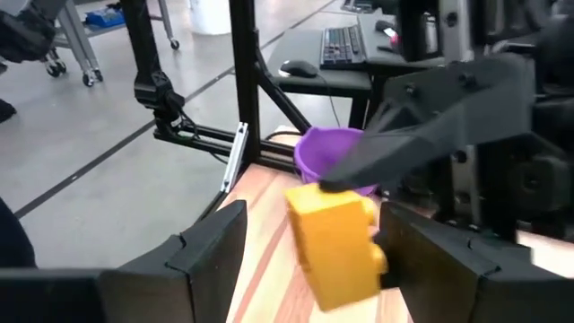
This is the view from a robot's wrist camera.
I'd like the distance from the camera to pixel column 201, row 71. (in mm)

3143 millimetres

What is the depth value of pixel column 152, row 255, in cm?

6.5 centimetres

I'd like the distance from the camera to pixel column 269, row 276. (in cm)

46.4 centimetres

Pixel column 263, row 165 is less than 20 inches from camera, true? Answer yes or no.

no

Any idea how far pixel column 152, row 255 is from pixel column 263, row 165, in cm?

61.8 centimetres

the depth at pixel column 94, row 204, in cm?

169.1 centimetres

